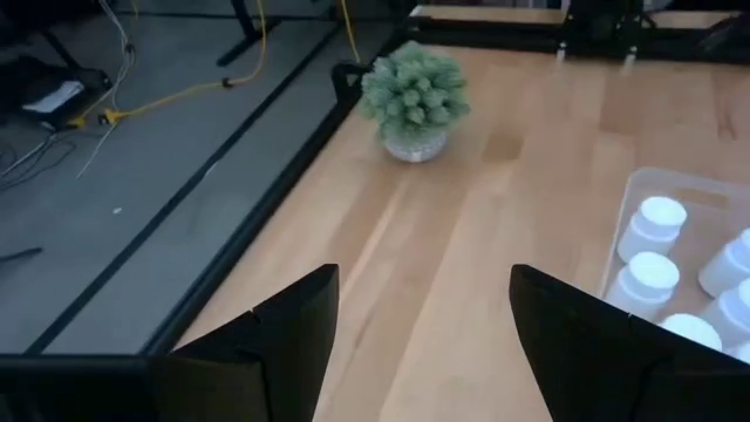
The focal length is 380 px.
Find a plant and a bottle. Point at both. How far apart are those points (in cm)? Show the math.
Plant: pixel (415, 81), depth: about 47.5 cm
Bottle: pixel (645, 285), depth: about 32.1 cm
Difference across the image: about 29.1 cm
Depth difference = 47.5 - 32.1 = 15.4 cm
Straight-line distance = sqrt(difference across the image^2 + depth difference^2) = sqrt(29.1^2 + 15.4^2) = 32.9 cm
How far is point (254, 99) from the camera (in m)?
2.631
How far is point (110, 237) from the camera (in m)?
1.910
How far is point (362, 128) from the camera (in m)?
0.645
